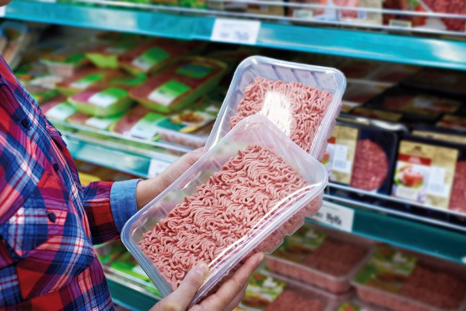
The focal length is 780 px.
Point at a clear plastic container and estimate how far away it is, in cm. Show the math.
Location: (262, 224)
Edges: (137, 260), (311, 158)
Size in the image = sqrt((311 - 137)^2 + (260 - 158)^2) = 202 px
Actual size: about 22.6 cm
Distance = focal length * actual size / size in the image = 780 * 22.6 / 202 = 87.3 cm
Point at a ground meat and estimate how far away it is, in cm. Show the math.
Location: (221, 211)
Edges: (154, 263), (285, 162)
Size in the image = sqrt((285 - 154)^2 + (263 - 162)^2) = 165 px
Actual size: about 18.4 cm
Distance = focal length * actual size / size in the image = 780 * 18.4 / 165 = 87.0 cm
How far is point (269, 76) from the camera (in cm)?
100.0
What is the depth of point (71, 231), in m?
0.84
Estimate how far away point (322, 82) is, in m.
0.95
